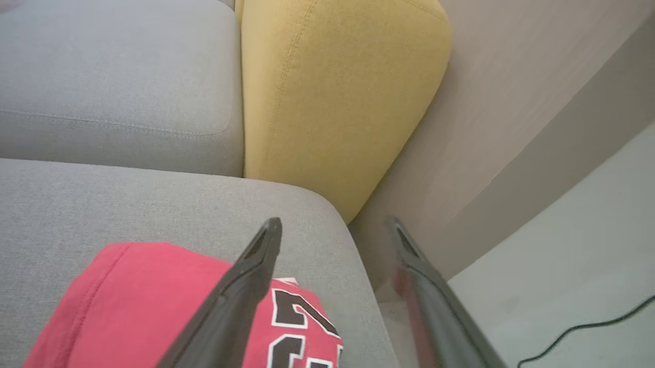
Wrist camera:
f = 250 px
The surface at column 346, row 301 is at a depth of 12.5 inches.
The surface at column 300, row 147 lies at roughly 18.1 inches from the camera.
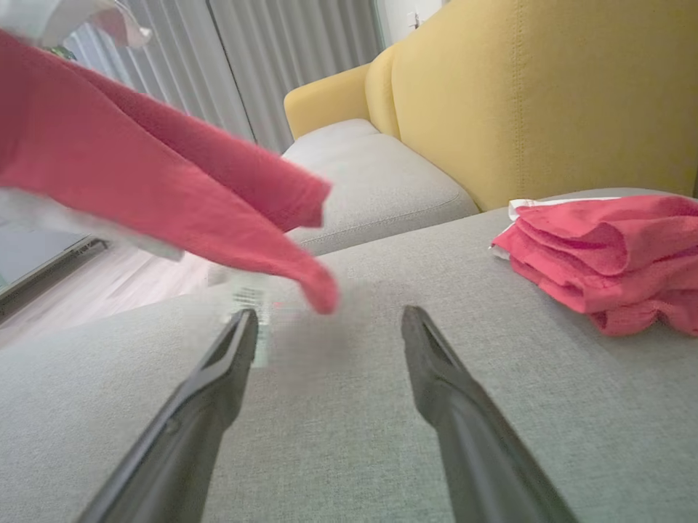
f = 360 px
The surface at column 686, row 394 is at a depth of 7.3 inches.
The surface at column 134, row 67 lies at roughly 134.8 inches from the camera.
